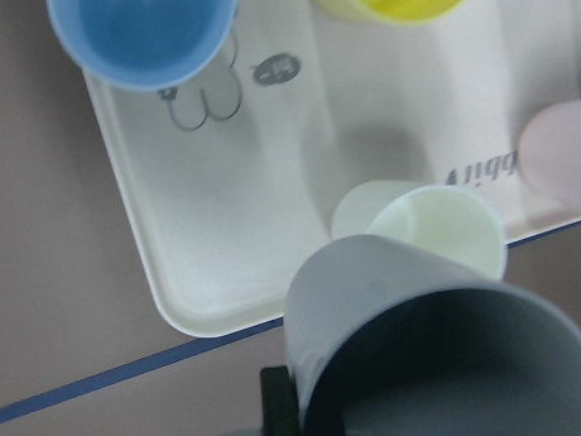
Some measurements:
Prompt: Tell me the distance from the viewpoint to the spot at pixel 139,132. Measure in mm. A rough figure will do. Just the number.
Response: 333

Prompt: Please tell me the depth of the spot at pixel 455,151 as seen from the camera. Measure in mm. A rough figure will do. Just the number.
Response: 382

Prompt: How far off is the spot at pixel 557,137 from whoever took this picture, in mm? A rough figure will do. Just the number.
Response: 351

